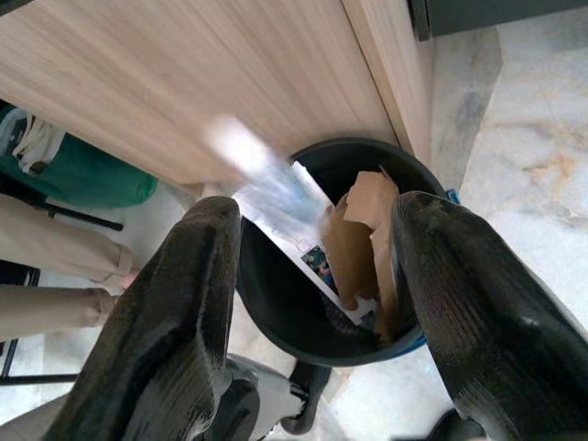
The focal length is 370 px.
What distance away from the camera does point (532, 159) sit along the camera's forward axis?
2.171 ft

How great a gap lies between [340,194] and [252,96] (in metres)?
0.213

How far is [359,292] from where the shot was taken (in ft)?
1.889

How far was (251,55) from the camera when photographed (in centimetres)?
38.6

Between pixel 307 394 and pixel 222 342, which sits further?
pixel 307 394

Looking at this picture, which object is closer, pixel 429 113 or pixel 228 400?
pixel 228 400

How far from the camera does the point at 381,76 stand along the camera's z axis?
1.307 ft

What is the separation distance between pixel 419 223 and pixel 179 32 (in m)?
0.362

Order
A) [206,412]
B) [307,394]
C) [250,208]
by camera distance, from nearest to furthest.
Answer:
[206,412] < [250,208] < [307,394]

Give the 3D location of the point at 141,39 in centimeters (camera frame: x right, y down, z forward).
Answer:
(-15.3, -17.8, 37.9)

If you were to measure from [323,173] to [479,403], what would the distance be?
0.507 m

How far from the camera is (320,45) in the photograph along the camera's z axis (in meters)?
0.360

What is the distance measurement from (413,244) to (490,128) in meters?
0.738

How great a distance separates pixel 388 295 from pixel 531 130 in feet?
1.468

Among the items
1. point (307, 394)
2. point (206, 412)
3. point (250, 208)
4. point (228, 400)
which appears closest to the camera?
point (206, 412)

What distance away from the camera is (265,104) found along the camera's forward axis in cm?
48.0

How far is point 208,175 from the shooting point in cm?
80.9

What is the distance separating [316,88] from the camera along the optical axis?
0.434 m

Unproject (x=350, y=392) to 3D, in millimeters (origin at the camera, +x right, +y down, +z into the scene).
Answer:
(112, 339, 696)

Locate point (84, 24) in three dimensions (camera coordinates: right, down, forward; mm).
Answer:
(-203, -185, 365)

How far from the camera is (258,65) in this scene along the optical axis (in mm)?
402

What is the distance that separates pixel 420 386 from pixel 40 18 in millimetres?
734

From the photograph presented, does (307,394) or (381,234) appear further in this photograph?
(307,394)
